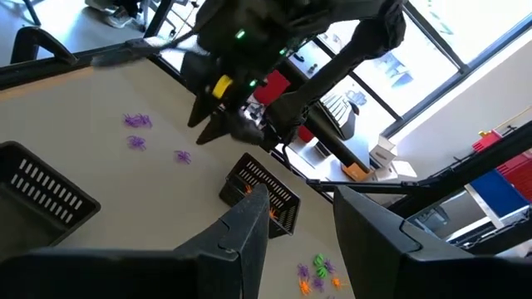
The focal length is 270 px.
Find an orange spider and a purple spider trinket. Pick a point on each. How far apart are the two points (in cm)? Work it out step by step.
Orange spider: pixel (303, 283), depth ≈ 48.3 cm
Purple spider trinket: pixel (139, 120), depth ≈ 47.5 cm
Offset across the image ≈ 41.4 cm
Depth offset = 48.3 − 47.5 = 0.8 cm
Total distance = √(offset across the image² + depth offset²) = √(41.4² + 0.8²) = 41.4 cm
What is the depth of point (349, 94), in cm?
341.4
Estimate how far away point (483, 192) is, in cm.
205.8
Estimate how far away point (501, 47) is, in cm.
274.7
